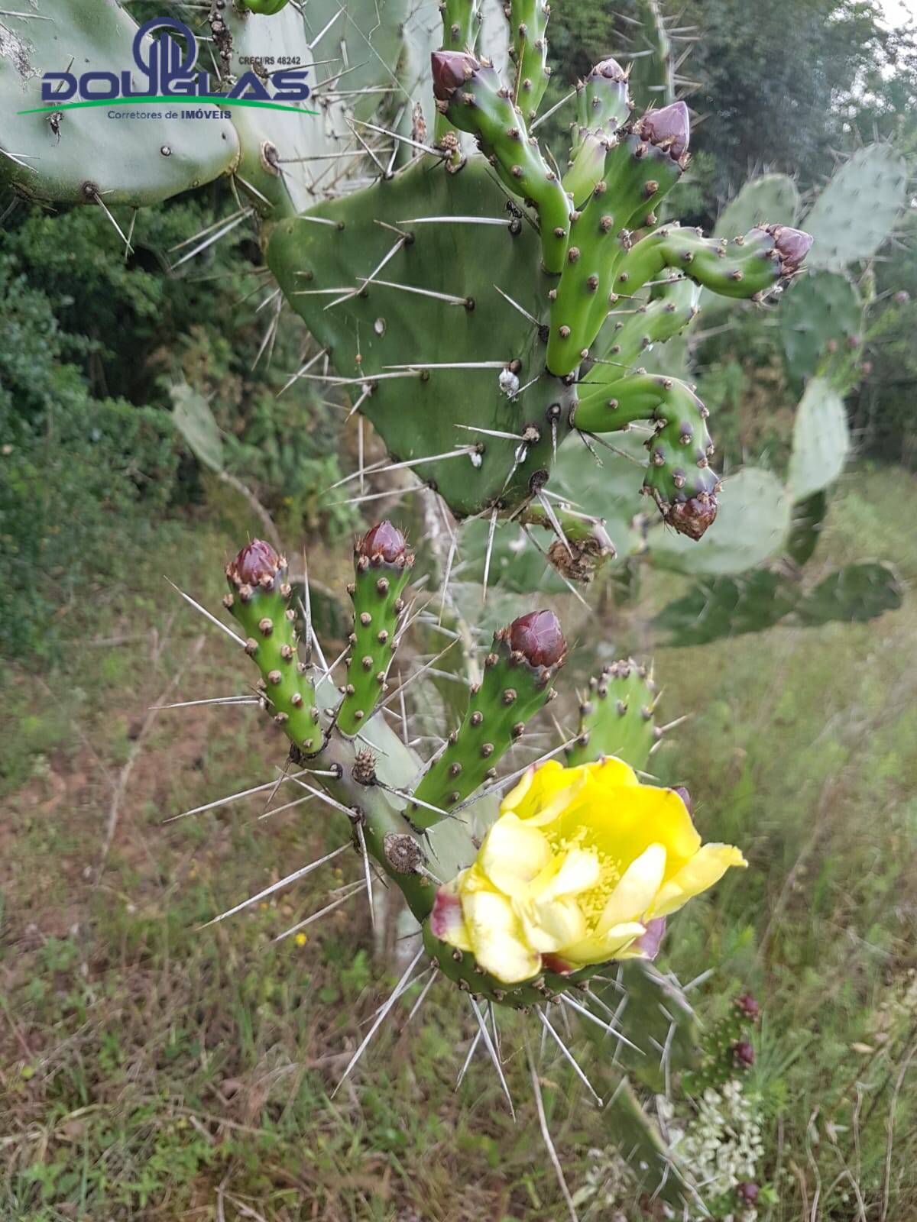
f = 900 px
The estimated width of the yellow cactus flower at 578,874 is 0.062 m.
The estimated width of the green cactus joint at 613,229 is 0.020 m.
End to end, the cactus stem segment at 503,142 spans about 0.066 m.
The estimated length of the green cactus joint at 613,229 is 0.080 m.
